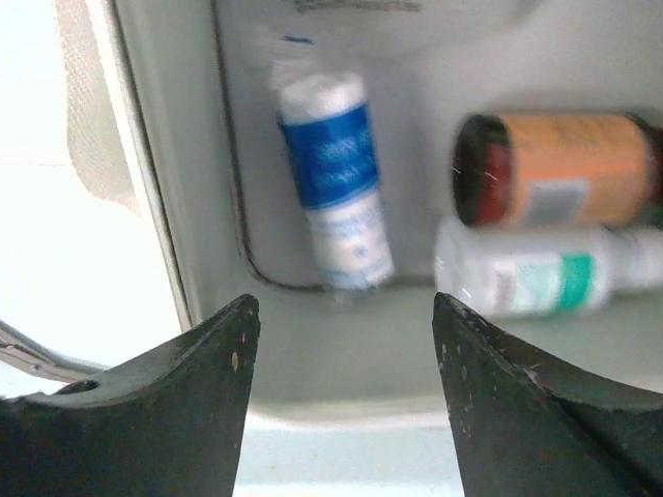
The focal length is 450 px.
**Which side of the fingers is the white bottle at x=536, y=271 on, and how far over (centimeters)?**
right 7.8

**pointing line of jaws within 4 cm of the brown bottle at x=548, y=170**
No.

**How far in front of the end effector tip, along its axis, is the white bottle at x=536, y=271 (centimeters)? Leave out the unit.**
2.8

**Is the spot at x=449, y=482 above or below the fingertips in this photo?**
Below.

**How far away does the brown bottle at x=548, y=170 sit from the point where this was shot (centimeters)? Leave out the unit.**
15.8

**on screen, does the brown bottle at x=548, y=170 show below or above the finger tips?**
Above.

